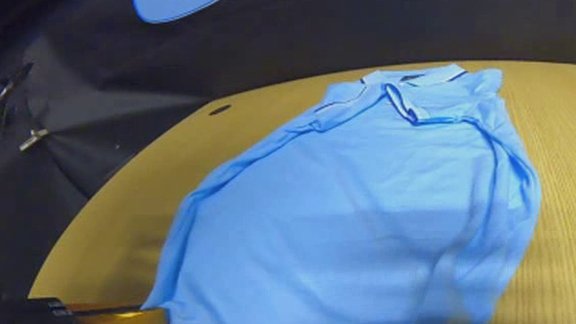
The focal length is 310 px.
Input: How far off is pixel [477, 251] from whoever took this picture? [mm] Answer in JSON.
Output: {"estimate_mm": 154}
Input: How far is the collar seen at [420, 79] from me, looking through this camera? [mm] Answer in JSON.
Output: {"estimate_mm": 464}
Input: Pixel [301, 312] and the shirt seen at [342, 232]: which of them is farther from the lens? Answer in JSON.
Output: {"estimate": "shirt seen at [342, 232]"}
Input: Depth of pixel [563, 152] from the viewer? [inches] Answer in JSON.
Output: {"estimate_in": 8.1}
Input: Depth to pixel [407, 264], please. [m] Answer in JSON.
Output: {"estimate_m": 0.172}
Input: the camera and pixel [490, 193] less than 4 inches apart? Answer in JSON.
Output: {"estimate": false}
